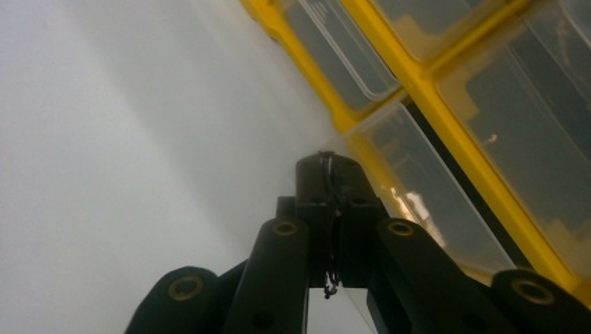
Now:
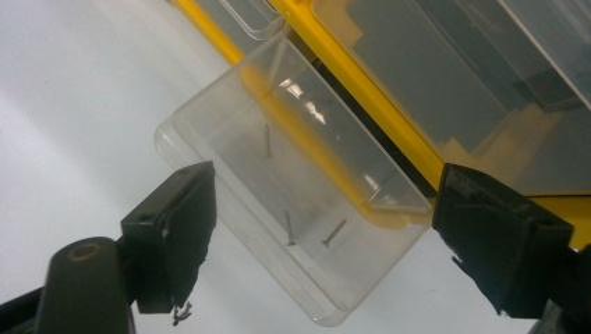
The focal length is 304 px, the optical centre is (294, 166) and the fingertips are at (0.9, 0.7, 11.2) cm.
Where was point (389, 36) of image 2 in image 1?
[503, 114]
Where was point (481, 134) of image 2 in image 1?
[583, 213]
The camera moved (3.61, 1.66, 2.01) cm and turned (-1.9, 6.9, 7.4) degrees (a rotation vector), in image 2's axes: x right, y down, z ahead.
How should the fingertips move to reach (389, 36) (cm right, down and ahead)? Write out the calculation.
Same point in image 1: (503, 114)
Lens distortion: small
With the camera's turn undone = (503, 114) rotated by (1.9, -6.9, -7.4) degrees = (446, 85)
Parallax in x = 446 - 389 = 57 px
Pixels from centre = 446 - 294 = 152 px
Depth = (focal length * move right - pixels from centre * move ahead) / parallax = (304 * 3.61 - 152 * 2.01) / 57 = (1097.44 - 305.52) / 57 = 791.92 / 57 = 13.9 cm
Right of the camera = (x - centre x) * depth / focal length = (389 - 294) * 13.9 / 304 = 4.3 cm
Down from the camera = (y - centre y) * depth / focal length = (36 - 166) * 13.9 / 304 = -5.9 cm
From the fingertips = (right, down, depth) - fingertips = (4.3, -5.9, 13.9) - (0.9, 0.7, 11.2) = (3.4, -6.6, 2.7) cm
Between the fingers? no
